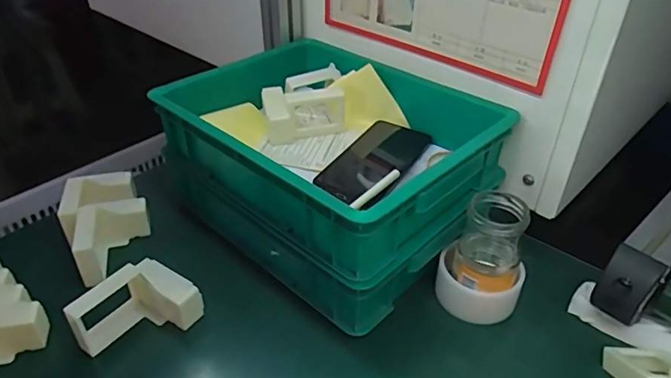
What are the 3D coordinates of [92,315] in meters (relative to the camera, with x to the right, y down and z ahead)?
(-0.230, 0.120, 0.461)

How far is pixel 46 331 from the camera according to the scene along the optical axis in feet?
1.517

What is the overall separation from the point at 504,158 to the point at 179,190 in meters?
0.393

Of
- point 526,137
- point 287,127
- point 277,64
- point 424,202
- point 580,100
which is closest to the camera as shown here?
point 424,202

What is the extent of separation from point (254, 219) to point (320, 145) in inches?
5.45

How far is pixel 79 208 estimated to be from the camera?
1.814ft

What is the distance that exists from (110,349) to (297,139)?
0.316 meters

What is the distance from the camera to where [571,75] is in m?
0.487

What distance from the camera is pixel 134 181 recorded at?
2.065 feet

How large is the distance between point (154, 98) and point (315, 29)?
0.277 meters

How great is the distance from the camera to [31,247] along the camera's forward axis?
0.568 metres

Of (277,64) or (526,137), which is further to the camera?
(277,64)

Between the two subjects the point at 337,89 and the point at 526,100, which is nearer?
the point at 526,100

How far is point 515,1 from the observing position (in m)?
0.490

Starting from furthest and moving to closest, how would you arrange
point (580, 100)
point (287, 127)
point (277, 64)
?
1. point (277, 64)
2. point (287, 127)
3. point (580, 100)

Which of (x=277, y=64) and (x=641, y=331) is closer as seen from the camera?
(x=641, y=331)

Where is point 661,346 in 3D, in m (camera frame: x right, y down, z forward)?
(0.301, 0.146, 0.456)

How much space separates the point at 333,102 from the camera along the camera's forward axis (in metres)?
0.626

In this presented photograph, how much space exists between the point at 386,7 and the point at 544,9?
0.198m

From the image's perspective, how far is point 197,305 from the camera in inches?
18.94

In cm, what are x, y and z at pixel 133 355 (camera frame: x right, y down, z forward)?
(-19.1, 15.8, 46.2)

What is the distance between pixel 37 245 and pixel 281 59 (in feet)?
1.267

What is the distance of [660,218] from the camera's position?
472 millimetres
